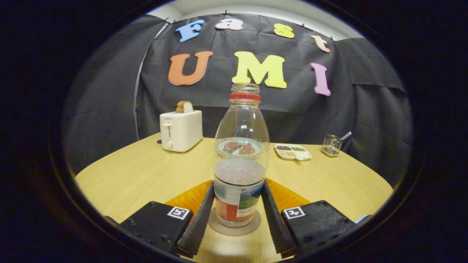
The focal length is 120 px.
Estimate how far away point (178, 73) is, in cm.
62.0
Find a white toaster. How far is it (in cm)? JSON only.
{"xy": [181, 124], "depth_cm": 38.9}
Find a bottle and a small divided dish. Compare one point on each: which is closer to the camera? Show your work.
Bottle: at (241, 152), depth: about 9.9 cm
Small divided dish: at (288, 153), depth: about 45.2 cm
Depths: 9.9 < 45.2
Closer to the camera: bottle
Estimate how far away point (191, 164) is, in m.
0.325
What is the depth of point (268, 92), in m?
0.667
